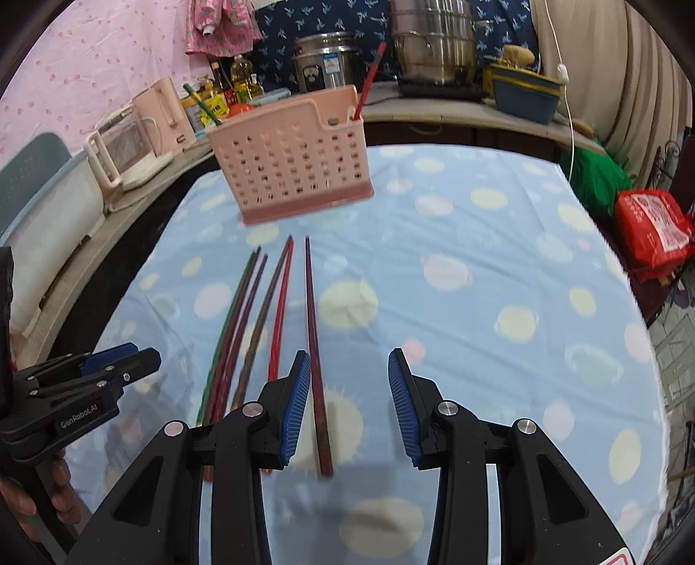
For the spot at pixel x=383, y=172 and the spot at pixel x=329, y=64, whose distance to the camera is larger? -> The spot at pixel x=329, y=64
For the spot at pixel x=382, y=239 and the spot at pixel x=501, y=274, whose distance to the camera is larger? -> The spot at pixel x=382, y=239
For the spot at pixel x=371, y=212 and the spot at pixel x=279, y=285, whose distance to the camera is larger? -> The spot at pixel x=371, y=212
